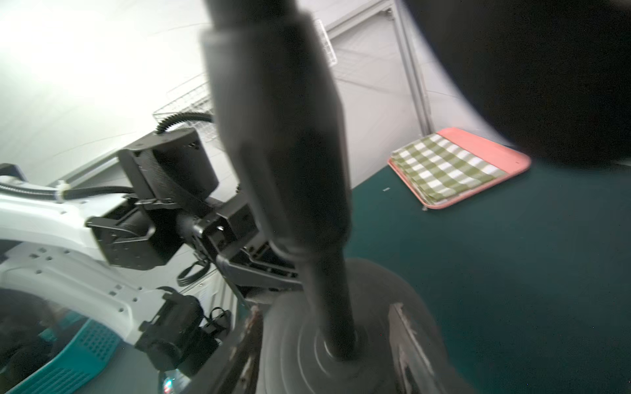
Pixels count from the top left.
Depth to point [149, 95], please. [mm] 537 mm.
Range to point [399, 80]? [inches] 27.0 in.
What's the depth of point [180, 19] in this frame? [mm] 508 mm.
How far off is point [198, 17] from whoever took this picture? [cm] 51.6 cm.
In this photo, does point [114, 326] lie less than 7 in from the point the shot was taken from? No.
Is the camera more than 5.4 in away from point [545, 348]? Yes.
